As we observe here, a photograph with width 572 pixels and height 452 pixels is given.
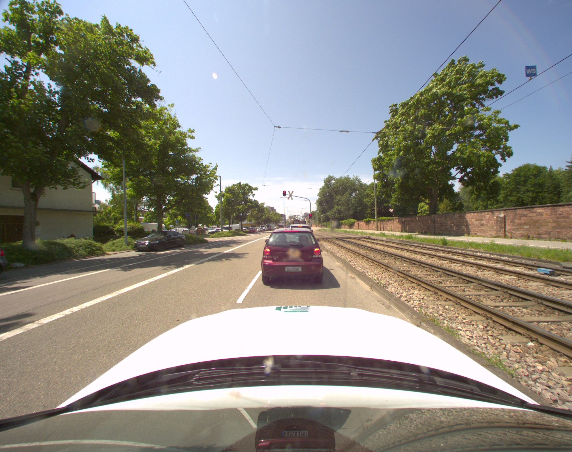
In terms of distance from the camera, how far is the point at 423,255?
10.4m

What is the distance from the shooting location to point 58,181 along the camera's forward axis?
35.4ft

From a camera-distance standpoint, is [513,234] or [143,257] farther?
[513,234]

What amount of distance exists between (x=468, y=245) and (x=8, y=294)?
17.1 m

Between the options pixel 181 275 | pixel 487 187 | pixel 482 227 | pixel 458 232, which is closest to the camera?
pixel 181 275

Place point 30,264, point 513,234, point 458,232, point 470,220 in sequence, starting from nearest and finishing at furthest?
point 30,264, point 513,234, point 470,220, point 458,232

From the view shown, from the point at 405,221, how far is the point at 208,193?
24527mm

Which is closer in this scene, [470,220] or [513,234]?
[513,234]

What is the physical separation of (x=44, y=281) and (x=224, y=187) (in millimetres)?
37540

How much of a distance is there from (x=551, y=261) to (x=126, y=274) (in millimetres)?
14144

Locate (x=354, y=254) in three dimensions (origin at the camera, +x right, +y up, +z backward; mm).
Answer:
(3330, -1513, -10997)

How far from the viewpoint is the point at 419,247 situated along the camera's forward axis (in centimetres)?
1336

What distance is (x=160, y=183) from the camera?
1900 cm

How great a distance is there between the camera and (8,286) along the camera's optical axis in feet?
21.0

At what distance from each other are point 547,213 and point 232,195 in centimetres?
4007

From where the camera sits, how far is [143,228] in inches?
903

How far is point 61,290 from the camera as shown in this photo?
550cm

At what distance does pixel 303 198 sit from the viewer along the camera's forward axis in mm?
30322

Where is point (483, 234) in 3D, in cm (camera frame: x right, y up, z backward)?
(1491, -77, -1653)

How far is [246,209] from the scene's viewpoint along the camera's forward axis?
4772 cm

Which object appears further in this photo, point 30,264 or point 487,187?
point 487,187

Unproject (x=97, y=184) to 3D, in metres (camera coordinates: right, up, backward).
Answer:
(-21.92, 4.49, -24.32)

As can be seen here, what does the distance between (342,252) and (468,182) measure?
22.2 metres
